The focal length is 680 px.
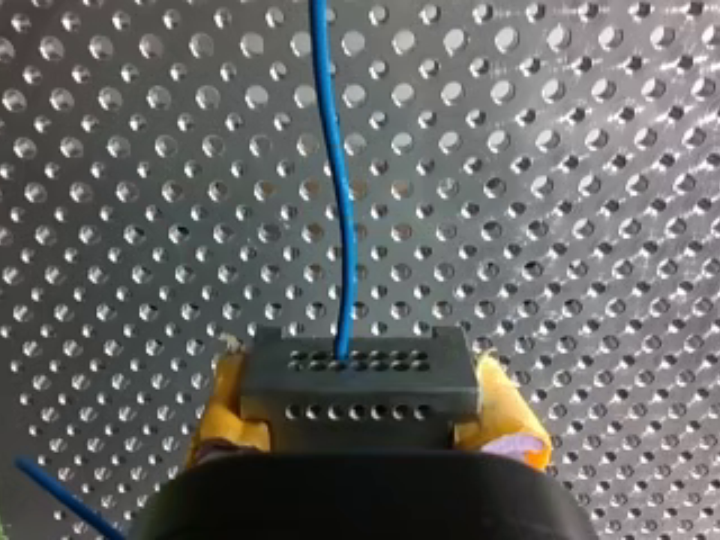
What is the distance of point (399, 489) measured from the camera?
0.262ft

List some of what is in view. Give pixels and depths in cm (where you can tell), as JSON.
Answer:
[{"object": "blue cable", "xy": [340, 203]}, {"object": "connector", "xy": [358, 381], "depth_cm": 11.9}]

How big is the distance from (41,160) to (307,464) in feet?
0.833

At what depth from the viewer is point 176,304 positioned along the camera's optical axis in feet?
1.050

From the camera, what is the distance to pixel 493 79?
27.6cm

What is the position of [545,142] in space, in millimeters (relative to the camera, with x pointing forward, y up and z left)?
(290, 54, -78)

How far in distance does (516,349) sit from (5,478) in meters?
0.283

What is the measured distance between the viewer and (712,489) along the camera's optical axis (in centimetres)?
36.9

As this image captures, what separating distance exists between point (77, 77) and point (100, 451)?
0.194m

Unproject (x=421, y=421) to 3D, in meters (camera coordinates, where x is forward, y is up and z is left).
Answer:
(0.119, -0.027, -0.011)

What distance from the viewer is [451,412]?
0.118 metres

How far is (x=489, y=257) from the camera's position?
1.016 feet

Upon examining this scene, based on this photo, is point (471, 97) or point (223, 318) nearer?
point (471, 97)

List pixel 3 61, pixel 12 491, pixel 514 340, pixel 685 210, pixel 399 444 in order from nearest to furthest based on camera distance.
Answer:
pixel 399 444 < pixel 3 61 < pixel 685 210 < pixel 514 340 < pixel 12 491

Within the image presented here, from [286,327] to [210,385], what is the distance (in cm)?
5.3

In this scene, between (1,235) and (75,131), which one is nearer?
(75,131)

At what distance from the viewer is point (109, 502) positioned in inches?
14.86

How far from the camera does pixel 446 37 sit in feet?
0.883
